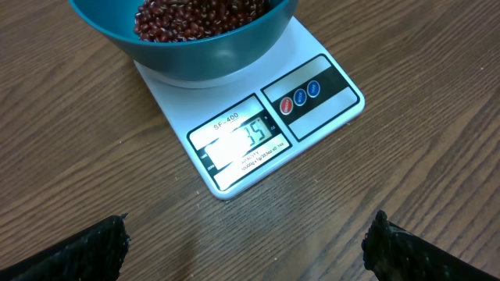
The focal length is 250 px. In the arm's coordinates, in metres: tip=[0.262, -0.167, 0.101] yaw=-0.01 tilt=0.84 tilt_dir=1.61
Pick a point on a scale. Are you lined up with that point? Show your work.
Scale: at (251, 116)
Where the gripper would land if it went straight down: (256, 238)
Gap right in the picture ≈ -0.004 m
Gap up in the picture ≈ 0.093 m
Picture right, in the arm's axes = (cos(yaw), sin(yaw)) = (cos(-0.01), sin(-0.01)) = (1.000, -0.010)
Picture up, in the arm's axes = (-sin(yaw), cos(yaw)) = (0.010, 1.000)
Move = gap right × picture right + gap up × picture up = -0.004 × (1.000, -0.010) + 0.093 × (0.010, 1.000) = (-0.003, 0.093) m
New position = tip + move = (0.262, -0.167) + (-0.003, 0.093) = (0.259, -0.074) m
Distance to move = √((-0.003)² + 0.093²) = 0.093 m
Lined up (within 0.02 m)? 0.093 ≥ 0.02, so no
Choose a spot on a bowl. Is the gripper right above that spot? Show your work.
Bowl: at (201, 59)
Where the gripper would land if it went straight down: (256, 238)
Gap right in the picture ≈ -0.031 m
Gap up in the picture ≈ 0.097 m
Picture right, in the arm's axes = (cos(yaw), sin(yaw)) = (cos(-0.01), sin(-0.01)) = (1.000, -0.010)
Picture up, in the arm's axes = (-sin(yaw), cos(yaw)) = (0.010, 1.000)
Move = gap right × picture right + gap up × picture up = -0.031 × (1.000, -0.010) + 0.097 × (0.010, 1.000) = (-0.030, 0.097) m
New position = tip + move = (0.262, -0.167) + (-0.030, 0.097) = (0.232, -0.070) m
Distance to move = √((-0.030)² + 0.097²) = 0.102 m
Lined up (within 0.02 m)? 0.102 ≥ 0.02, so no
